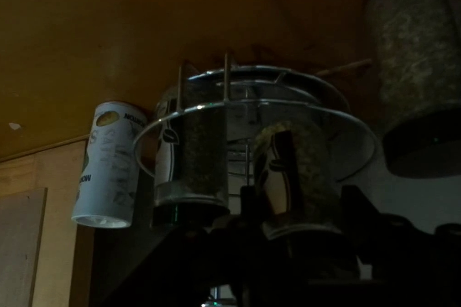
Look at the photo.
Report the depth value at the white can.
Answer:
0.241 metres.
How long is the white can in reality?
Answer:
0.098 metres.
